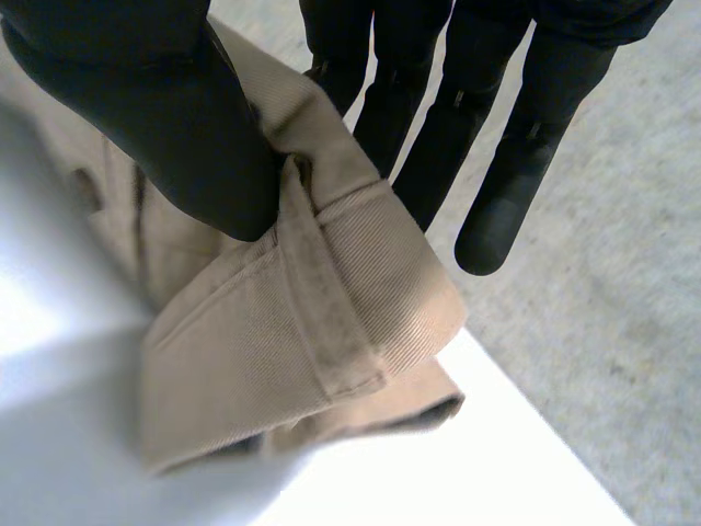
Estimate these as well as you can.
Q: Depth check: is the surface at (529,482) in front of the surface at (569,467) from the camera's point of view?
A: Yep
